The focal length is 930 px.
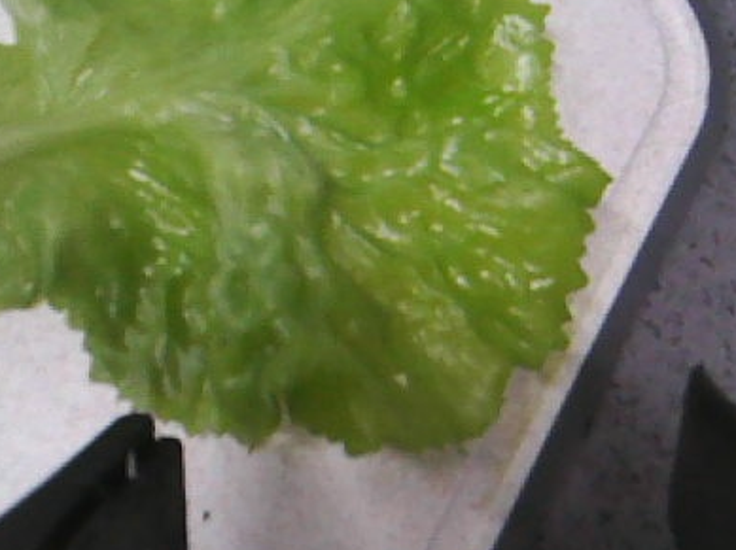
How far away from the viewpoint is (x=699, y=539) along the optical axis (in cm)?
10.8

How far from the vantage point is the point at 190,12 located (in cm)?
17.7

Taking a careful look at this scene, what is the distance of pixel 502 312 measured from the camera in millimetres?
159

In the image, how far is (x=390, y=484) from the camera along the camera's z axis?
168 millimetres

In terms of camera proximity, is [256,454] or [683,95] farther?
[683,95]

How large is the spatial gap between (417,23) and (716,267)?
0.085 metres

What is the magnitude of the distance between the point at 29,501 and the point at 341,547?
0.079 metres

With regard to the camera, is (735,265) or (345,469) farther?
(735,265)

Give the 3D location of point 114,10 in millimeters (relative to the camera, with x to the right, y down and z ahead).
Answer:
(-47, -49, 173)

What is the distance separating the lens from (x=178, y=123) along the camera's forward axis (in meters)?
0.161

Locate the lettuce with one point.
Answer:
[245,206]

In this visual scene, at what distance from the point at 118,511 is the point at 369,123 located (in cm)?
9.2

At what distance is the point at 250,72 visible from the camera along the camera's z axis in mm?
167

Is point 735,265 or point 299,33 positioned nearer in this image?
point 299,33

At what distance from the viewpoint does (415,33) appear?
17.8 cm

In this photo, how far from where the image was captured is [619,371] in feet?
0.623

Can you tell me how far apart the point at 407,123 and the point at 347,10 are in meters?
0.027

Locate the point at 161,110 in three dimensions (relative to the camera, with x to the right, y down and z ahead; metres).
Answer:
(-0.036, -0.029, 0.164)
